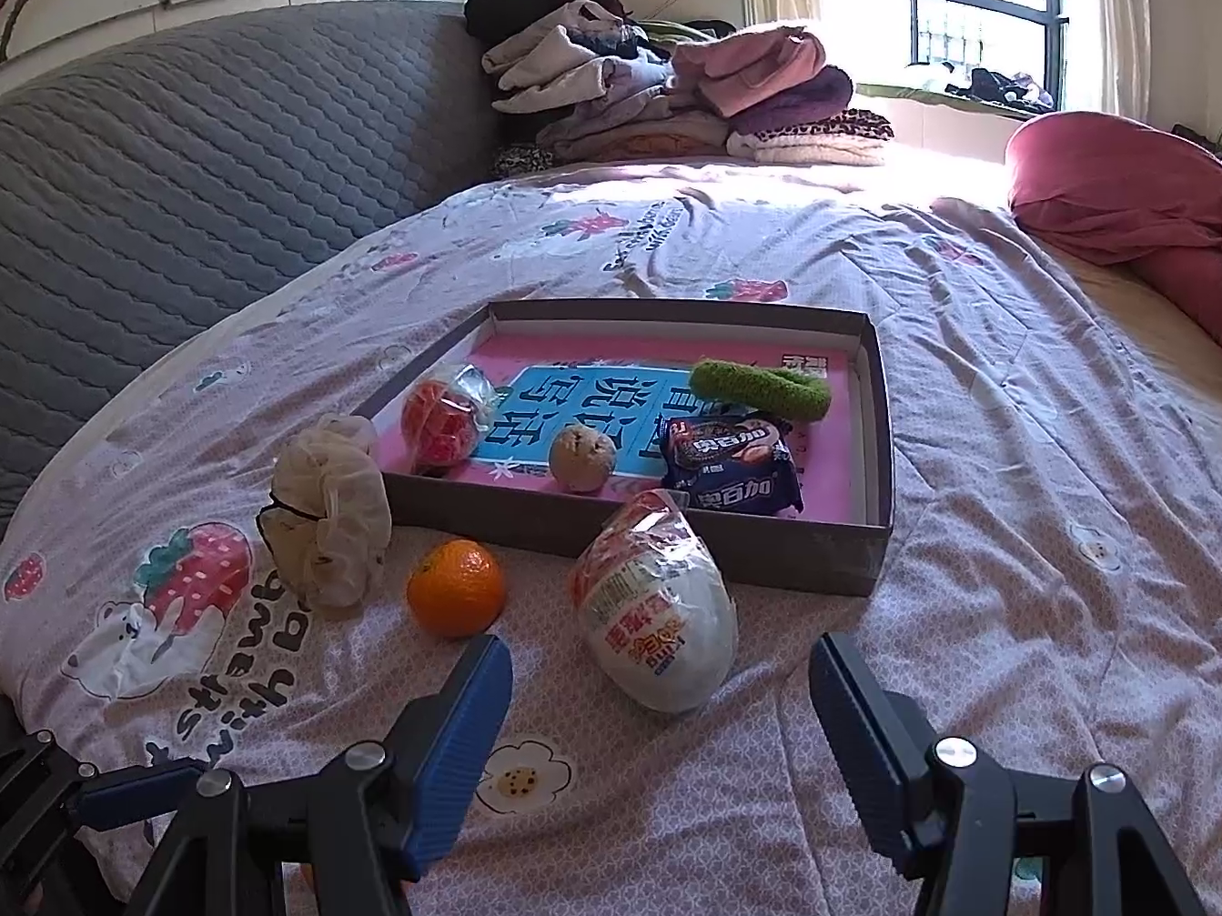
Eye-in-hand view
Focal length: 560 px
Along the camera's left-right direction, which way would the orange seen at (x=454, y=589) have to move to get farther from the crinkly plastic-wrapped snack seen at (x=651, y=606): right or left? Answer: Left
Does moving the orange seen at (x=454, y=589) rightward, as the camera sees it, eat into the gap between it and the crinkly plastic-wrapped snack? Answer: Yes
